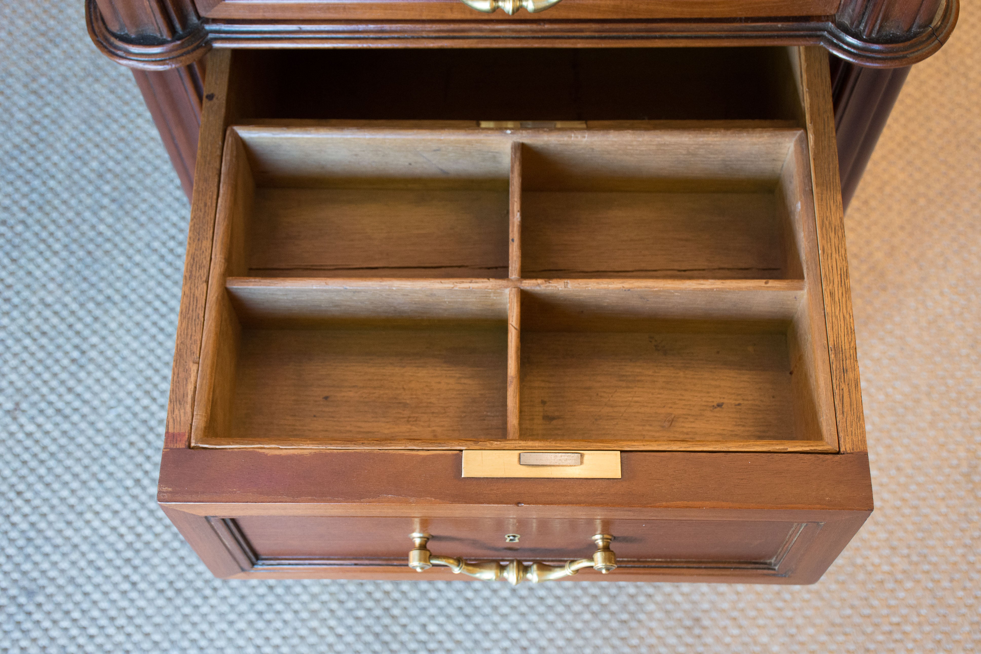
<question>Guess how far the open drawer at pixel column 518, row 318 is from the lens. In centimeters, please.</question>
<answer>63.0 centimeters</answer>
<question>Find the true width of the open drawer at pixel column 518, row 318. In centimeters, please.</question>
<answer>33.7 centimeters</answer>
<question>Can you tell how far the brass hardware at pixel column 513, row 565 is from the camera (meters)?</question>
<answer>0.646 meters</answer>
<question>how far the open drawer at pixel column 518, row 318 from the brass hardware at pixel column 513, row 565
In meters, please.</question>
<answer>0.123 meters</answer>
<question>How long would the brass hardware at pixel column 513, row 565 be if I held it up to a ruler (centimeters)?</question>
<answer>10.0 centimeters</answer>
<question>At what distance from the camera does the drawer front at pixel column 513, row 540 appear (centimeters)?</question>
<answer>65.4 centimeters</answer>
